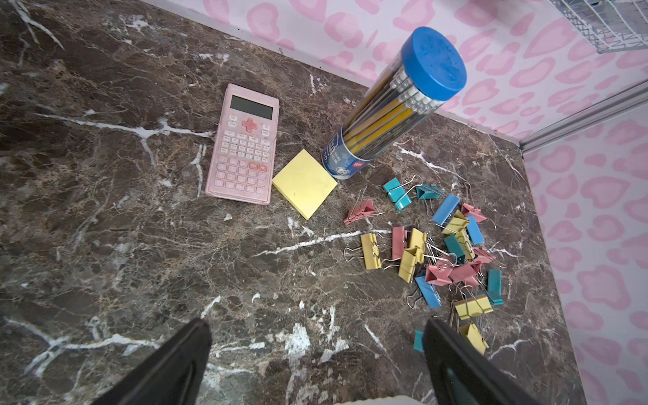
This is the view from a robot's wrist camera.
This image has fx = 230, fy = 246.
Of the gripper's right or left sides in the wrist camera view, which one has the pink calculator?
Left.
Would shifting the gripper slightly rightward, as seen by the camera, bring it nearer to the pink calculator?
No.
